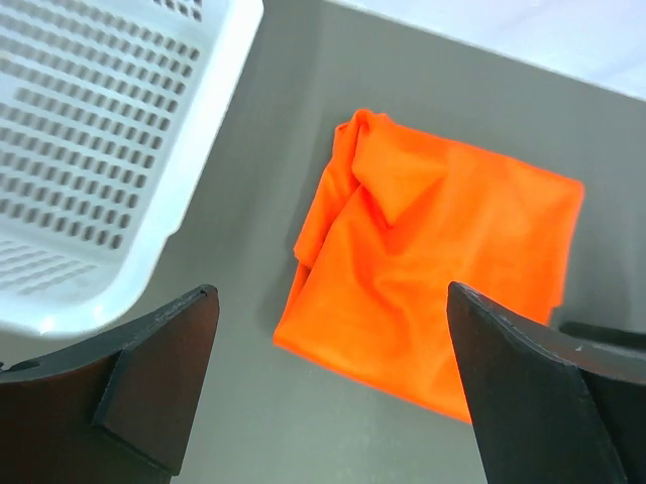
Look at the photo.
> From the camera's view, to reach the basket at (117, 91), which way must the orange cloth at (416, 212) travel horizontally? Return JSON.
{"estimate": "left"}
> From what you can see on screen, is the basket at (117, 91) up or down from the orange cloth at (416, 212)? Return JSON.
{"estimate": "up"}
